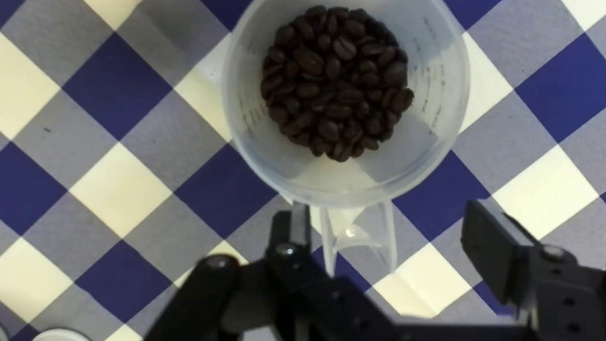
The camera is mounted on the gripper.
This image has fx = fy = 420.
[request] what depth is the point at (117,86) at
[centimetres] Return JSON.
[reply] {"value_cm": 23.3}
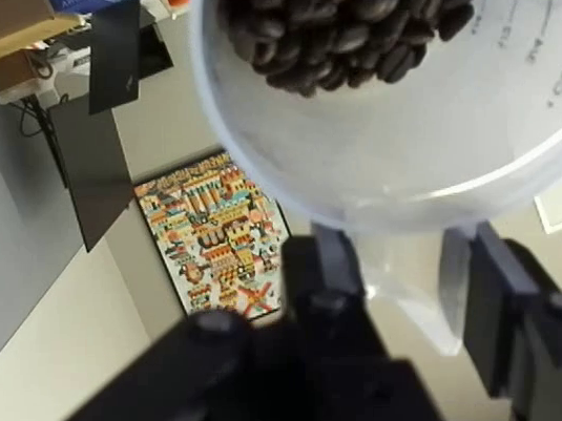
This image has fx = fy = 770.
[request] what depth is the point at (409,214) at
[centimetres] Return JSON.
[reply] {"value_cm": 16.2}
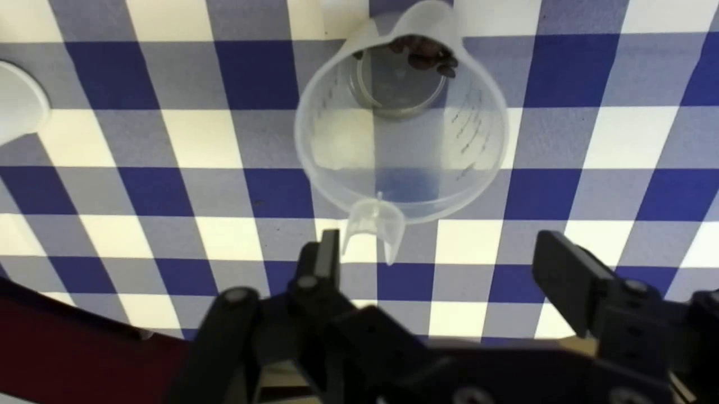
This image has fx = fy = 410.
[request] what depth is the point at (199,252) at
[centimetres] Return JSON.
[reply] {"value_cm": 31.8}
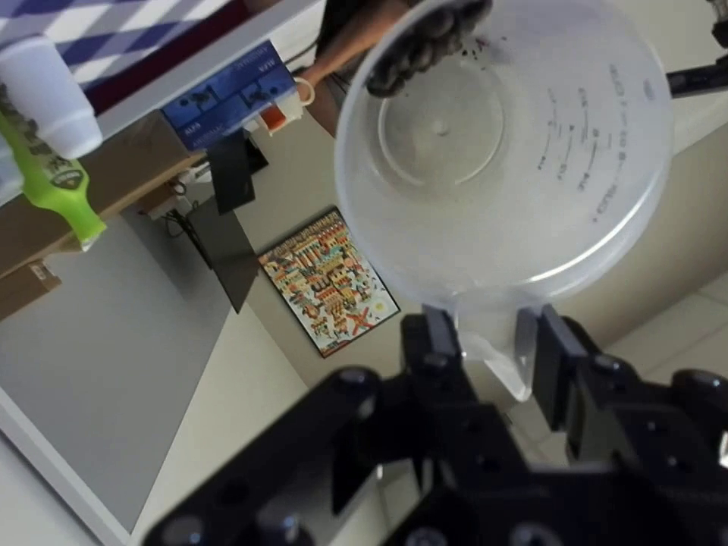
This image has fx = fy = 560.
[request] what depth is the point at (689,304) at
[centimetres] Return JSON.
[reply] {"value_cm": 366.5}
